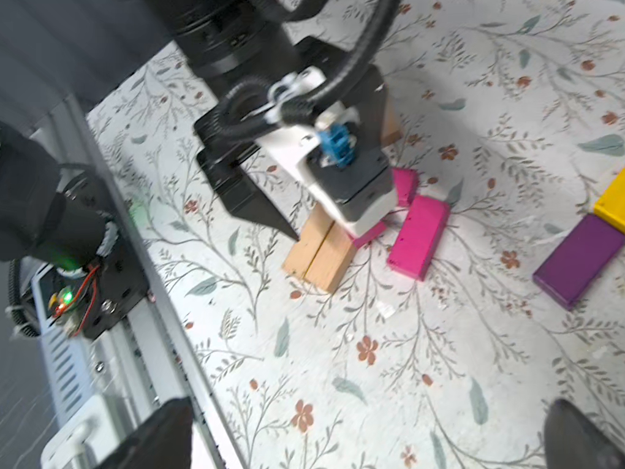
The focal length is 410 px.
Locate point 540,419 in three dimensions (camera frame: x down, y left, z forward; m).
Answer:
(0.106, -0.143, 0.251)

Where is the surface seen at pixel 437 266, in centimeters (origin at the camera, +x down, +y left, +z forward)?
(2.2, -9.9, 31.5)

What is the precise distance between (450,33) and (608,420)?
13.55 inches

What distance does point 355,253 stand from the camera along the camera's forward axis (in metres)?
0.349

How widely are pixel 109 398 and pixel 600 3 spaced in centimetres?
55.2

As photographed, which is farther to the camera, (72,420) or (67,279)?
(67,279)

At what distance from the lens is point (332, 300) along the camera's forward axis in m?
0.345

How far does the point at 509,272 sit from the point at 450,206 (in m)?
0.069

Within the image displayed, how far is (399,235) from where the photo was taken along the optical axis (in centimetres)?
32.3

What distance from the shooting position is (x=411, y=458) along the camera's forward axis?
0.910 feet

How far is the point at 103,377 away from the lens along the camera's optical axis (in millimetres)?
421

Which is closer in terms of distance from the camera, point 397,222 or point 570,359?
point 570,359

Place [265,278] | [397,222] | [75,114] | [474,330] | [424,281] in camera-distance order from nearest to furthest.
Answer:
[474,330], [424,281], [397,222], [265,278], [75,114]

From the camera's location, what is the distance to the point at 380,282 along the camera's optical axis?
332mm

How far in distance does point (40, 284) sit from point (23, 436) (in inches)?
5.18

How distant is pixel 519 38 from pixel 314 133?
0.268 metres

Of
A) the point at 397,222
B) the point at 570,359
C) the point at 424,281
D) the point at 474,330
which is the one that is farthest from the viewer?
the point at 397,222

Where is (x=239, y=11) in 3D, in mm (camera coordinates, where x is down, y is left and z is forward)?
(-102, 34, 199)

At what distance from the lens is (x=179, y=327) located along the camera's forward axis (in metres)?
0.406

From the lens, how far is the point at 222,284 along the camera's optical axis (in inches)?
15.89

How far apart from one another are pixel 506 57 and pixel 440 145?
0.352ft

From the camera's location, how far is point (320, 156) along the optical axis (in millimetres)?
241

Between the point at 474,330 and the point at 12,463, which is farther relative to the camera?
the point at 12,463
